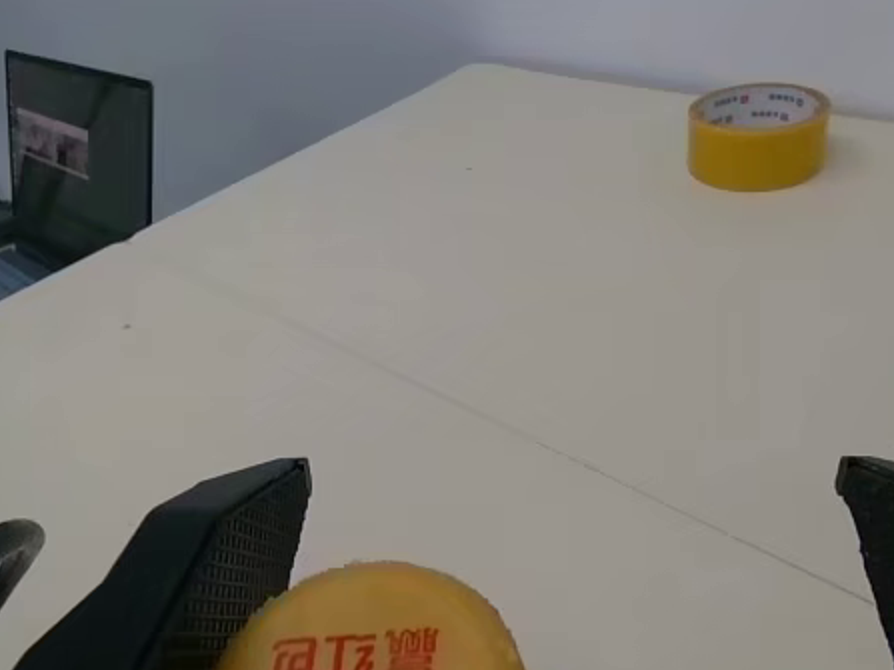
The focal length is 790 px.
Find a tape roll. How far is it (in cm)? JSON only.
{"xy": [759, 137], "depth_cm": 50.3}
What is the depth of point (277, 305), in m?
0.510
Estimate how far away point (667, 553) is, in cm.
31.0
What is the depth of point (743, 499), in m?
0.325
